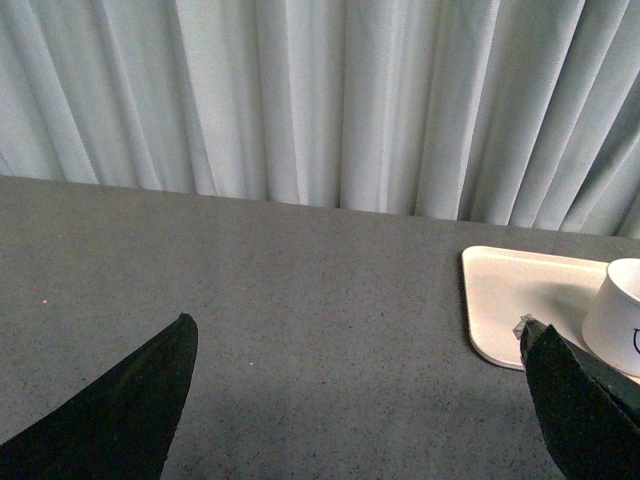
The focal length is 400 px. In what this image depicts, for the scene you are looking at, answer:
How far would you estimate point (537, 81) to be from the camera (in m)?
0.527

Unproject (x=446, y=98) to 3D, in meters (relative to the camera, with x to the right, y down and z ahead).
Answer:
(0.183, -0.212, 0.571)

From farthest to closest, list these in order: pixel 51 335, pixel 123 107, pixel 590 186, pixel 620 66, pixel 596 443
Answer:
pixel 123 107 → pixel 590 186 → pixel 620 66 → pixel 51 335 → pixel 596 443

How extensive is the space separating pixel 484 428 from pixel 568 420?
29.8 cm

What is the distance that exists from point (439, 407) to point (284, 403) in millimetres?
139

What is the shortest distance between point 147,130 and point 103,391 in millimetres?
709

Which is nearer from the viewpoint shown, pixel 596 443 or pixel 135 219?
pixel 596 443

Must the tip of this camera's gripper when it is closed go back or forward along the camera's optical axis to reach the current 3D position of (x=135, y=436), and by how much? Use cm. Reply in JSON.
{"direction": "back", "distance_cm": 2.8}

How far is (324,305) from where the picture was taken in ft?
1.574

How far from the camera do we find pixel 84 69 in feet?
2.149

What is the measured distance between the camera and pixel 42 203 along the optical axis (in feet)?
2.347

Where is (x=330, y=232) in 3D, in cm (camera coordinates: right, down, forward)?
(1.8, -2.2, 64.3)

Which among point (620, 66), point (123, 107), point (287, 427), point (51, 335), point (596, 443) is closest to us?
point (596, 443)

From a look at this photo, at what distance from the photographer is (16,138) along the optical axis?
736 millimetres

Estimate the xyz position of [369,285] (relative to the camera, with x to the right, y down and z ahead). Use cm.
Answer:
(6.5, 5.1, 51.7)

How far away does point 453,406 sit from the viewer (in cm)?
35.9

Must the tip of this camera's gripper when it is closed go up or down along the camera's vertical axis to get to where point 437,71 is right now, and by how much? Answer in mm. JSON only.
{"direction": "up", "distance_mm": 272}

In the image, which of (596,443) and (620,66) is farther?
(620,66)

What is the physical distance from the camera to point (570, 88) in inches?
20.52

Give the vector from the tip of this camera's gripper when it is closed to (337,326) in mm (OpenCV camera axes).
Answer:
(11, 69, 346)

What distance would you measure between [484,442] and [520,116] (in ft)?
1.465

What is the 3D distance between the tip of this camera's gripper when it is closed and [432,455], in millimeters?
274

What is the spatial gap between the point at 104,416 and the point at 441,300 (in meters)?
0.468

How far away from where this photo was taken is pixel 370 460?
0.312 metres

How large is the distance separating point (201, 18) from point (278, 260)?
358mm

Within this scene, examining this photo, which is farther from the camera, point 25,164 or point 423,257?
point 25,164

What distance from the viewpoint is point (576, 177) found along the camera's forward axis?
1.963 feet
